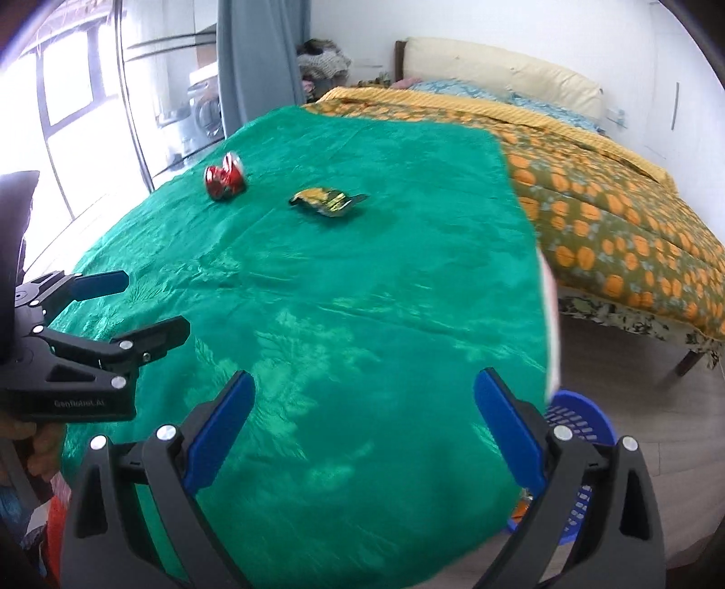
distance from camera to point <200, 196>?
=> 36.4 cm
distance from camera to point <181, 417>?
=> 13.5 cm
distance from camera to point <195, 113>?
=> 185.0 cm
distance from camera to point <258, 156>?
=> 47.6 cm
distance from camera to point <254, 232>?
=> 27.5 cm
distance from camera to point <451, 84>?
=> 144.9 cm
